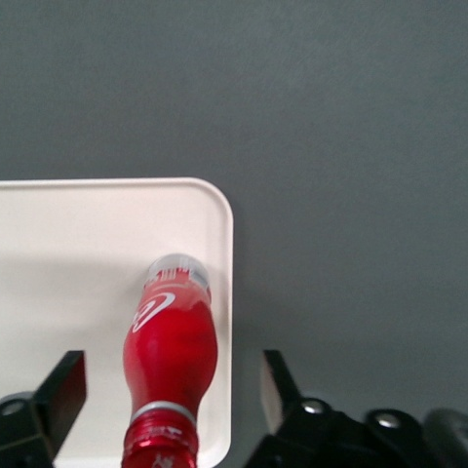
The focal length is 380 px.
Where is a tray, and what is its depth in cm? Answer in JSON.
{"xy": [3, 277], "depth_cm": 30.3}
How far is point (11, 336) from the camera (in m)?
0.314
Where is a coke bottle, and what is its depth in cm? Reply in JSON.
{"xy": [170, 348], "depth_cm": 17.6}
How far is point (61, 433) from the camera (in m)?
0.122
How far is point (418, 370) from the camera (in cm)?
33.6
